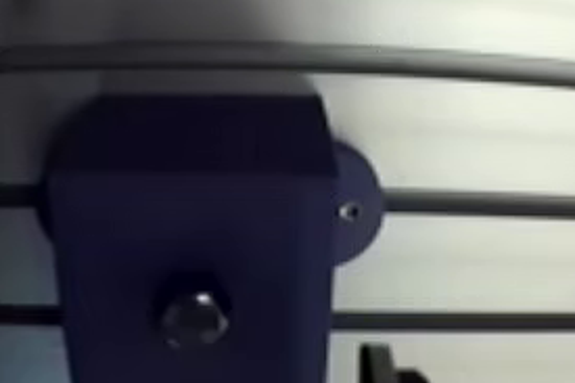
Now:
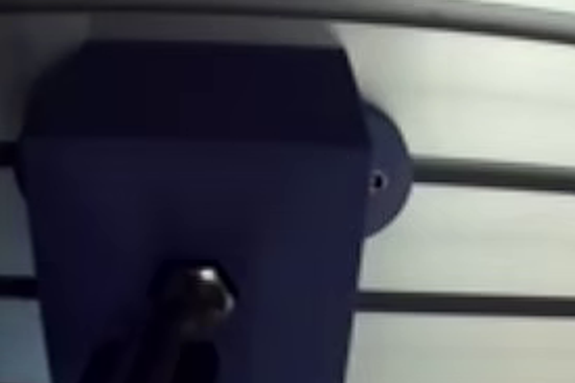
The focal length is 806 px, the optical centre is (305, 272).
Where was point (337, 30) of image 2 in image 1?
[314, 80]
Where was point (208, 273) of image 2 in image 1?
[203, 297]
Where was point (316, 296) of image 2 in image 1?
[299, 307]
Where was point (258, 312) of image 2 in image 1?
[247, 331]
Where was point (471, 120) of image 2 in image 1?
[437, 155]
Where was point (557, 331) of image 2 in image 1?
[527, 344]
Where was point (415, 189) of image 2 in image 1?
[387, 218]
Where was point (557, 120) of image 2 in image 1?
[514, 152]
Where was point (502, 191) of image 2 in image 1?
[468, 218]
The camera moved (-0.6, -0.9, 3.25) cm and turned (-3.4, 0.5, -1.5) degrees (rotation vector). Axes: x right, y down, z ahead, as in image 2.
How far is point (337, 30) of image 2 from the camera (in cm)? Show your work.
In image 1: (314, 80)
Lens distortion: too large to triangulate
Estimated depth ≈ 22.1 cm
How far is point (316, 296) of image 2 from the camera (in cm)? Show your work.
In image 1: (299, 307)
Lens distortion: small
Without the rotation = (299, 307) rotated by (3.4, -0.5, 1.5) degrees = (292, 259)
Disparity in y = 259 - 296 = -37 px
Pixels from centre = 259 - 272 = -13 px
Depth = (focal length * move down - pixels from centre * move ahead) / disparity = (806 * (-0.9) - (-13) * 3.25) / (-37) = (-725.4 - (-42.25)) / (-37) = -683.15 / (-37) = 18.5 cm
